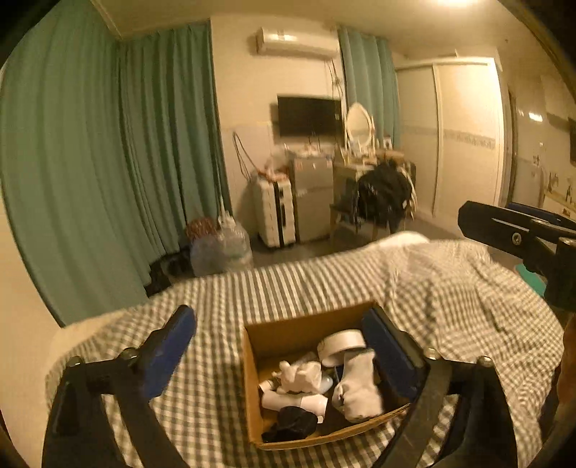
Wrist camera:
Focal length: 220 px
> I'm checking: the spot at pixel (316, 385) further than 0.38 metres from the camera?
no
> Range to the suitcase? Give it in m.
1.87 metres
